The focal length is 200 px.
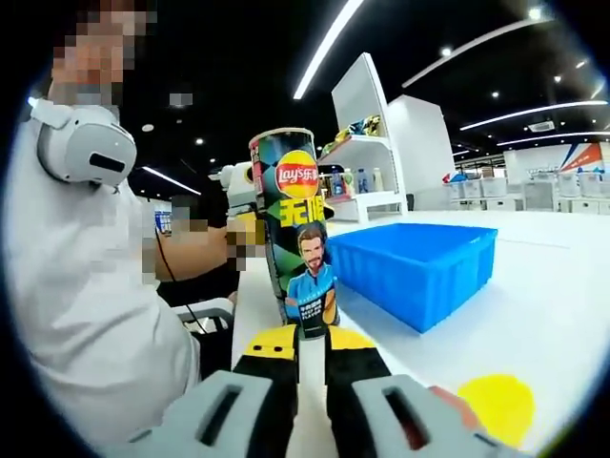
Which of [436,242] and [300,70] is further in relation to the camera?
[300,70]

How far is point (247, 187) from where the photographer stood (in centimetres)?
27.6

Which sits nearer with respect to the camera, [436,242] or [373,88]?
[436,242]

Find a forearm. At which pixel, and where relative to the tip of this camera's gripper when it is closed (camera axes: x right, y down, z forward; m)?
(191, 253), offset (-0.243, -0.011, 0.194)

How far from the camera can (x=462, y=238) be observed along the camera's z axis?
0.238 m

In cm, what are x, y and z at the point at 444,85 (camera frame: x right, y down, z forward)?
(229.4, -255.3, 229.0)

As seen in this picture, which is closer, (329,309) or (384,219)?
(329,309)

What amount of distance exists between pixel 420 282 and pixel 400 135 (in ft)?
10.461

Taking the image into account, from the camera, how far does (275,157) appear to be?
0.164 metres

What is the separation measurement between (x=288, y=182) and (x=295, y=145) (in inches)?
1.39

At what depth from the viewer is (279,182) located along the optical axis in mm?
166

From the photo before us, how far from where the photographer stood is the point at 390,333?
170 millimetres

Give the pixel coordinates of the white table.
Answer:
(553, 324)

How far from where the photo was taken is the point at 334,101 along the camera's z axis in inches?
69.81

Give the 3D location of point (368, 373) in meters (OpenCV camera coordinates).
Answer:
(0.021, 0.056, 0.061)

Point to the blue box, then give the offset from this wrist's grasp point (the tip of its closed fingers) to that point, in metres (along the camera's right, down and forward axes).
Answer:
[418, 266], offset (0.074, -0.025, 0.019)

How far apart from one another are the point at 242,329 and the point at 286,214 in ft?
0.516

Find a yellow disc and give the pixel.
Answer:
(496, 405)

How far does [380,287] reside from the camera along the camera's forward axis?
212 mm

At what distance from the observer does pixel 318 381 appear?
12.5 centimetres

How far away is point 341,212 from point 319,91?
2.652 metres
